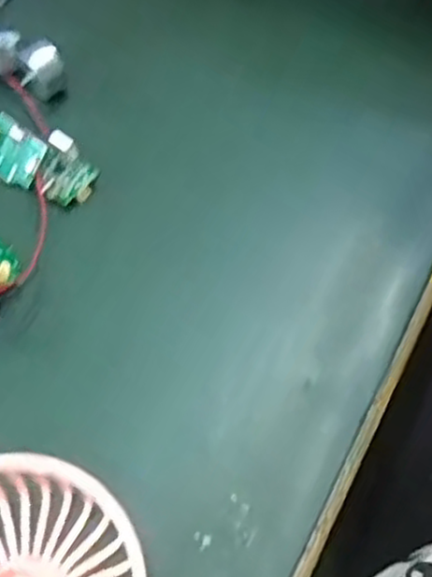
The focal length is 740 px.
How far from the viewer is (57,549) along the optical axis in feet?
0.860

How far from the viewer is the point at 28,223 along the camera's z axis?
0.325m

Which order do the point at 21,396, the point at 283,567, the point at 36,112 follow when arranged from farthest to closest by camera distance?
1. the point at 36,112
2. the point at 21,396
3. the point at 283,567

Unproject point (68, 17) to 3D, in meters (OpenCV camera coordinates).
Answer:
(-0.075, -0.137, 0.375)

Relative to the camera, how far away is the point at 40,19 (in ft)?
1.230

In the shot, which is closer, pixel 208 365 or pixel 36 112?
pixel 208 365

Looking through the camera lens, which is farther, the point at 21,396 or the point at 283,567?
the point at 21,396

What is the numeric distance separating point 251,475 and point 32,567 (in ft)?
0.280

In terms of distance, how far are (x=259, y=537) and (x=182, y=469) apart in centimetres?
3.7

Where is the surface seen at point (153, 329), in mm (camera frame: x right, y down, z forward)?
(-26, 17, 308)

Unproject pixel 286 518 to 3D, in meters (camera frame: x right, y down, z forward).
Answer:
(0.026, 0.084, 0.267)

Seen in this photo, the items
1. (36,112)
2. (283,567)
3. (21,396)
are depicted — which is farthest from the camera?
(36,112)

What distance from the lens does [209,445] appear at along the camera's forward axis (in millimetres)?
279

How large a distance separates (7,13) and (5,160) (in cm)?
9.2

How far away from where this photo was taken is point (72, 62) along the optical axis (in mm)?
369

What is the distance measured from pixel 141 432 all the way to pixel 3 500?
0.056m

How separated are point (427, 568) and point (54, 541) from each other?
0.606 ft

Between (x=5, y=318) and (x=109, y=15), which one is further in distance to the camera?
(x=109, y=15)

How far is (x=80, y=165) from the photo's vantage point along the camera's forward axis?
33.0cm

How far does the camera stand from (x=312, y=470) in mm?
273

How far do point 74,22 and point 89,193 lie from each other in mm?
102

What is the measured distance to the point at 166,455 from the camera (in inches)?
10.91

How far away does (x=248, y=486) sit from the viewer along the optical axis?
272 mm
